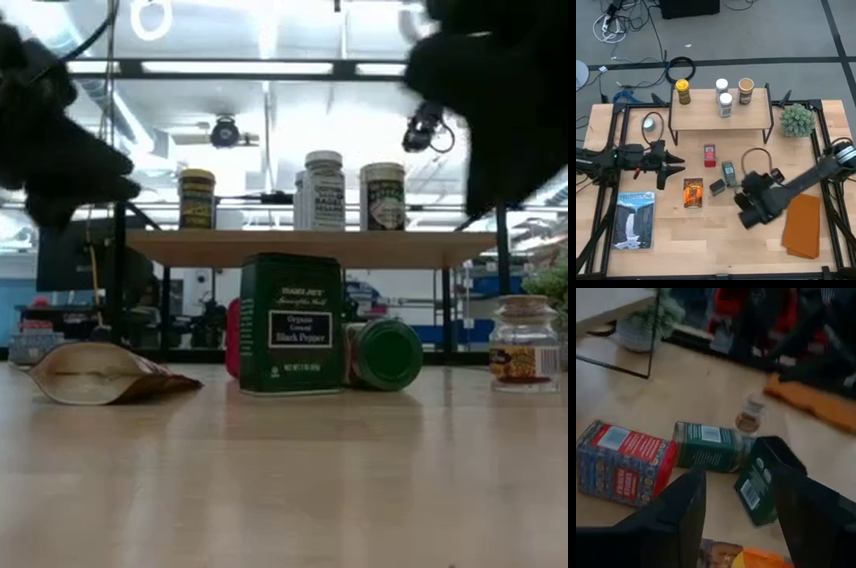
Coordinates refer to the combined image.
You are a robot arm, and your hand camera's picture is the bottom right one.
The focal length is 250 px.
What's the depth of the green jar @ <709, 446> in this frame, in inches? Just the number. 11.5
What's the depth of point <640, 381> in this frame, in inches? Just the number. 17.7
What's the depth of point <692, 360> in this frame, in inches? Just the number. 23.3
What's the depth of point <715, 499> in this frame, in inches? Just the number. 11.2
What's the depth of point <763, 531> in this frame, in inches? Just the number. 10.6
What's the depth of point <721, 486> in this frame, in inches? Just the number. 11.9
